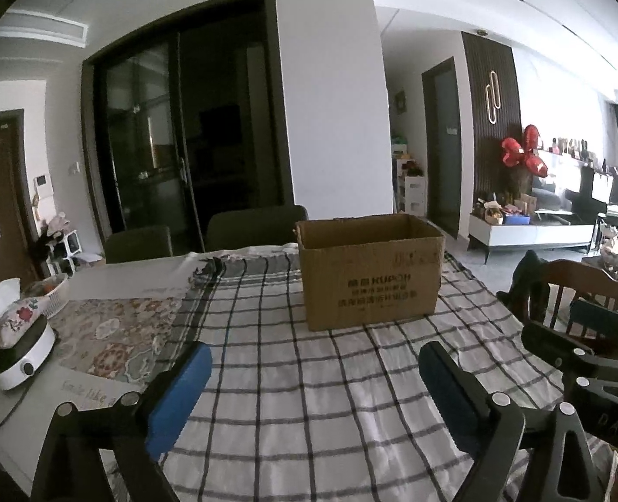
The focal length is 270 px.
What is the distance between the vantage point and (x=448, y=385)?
0.077m

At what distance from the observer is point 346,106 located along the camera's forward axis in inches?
53.49

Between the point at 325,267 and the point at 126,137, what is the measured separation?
1932 mm

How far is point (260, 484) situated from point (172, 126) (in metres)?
1.882

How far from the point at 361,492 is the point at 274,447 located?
0.110 meters

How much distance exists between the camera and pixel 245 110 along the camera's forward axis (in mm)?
1557

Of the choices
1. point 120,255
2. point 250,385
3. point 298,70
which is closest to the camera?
point 250,385

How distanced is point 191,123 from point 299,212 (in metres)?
1.201

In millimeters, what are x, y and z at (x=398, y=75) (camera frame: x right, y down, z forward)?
(1355, -2764, 3364)

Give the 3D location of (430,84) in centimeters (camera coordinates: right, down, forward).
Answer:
(156.3, -222.0, 276.8)

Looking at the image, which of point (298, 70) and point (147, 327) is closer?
point (147, 327)

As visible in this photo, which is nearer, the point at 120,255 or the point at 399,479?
the point at 399,479

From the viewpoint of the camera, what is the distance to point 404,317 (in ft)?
1.422

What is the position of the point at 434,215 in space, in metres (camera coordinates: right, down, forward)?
(1.721, -0.510, 3.384)

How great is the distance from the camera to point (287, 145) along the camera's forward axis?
56.55 inches

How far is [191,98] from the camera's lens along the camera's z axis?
1.447 metres

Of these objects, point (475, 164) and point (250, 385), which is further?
point (475, 164)

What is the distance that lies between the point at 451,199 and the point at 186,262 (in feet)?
9.865

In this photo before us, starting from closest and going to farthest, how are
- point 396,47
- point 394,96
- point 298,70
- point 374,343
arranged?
point 374,343 → point 298,70 → point 396,47 → point 394,96

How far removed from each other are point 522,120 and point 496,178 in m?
0.780

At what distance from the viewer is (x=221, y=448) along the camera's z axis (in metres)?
0.234

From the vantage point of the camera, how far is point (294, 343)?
0.410 metres

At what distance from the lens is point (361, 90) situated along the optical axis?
1.320m
